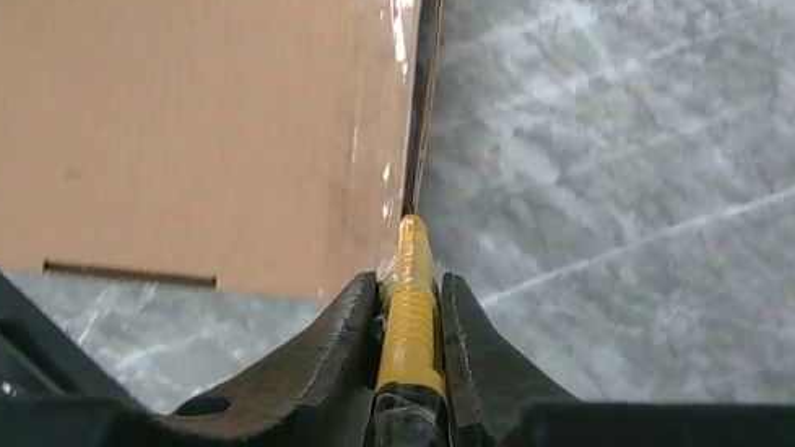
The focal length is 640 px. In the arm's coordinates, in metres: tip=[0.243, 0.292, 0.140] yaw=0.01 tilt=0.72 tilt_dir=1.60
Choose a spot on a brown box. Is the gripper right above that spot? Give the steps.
Brown box: at (168, 77)
Spot straight below the gripper: (408, 290)
Gap right in the image ≈ -0.082 m
Gap up in the image ≈ 0.052 m
Image right, in the arm's axes = (cos(yaw), sin(yaw)) = (cos(0.01), sin(0.01)) = (1.000, 0.010)
Image up, in the arm's axes = (-sin(yaw), cos(yaw)) = (-0.010, 1.000)
Move = gap right × image right + gap up × image up = -0.082 × (1.000, 0.010) + 0.052 × (-0.010, 1.000) = (-0.083, 0.051) m
Goal = tip + move = (0.243, 0.292) + (-0.083, 0.051) = (0.160, 0.343) m
Distance to move = √((-0.083)² + 0.051²) = 0.097 m
Lined up (within 0.02 m)? 0.097 ≥ 0.02, so no
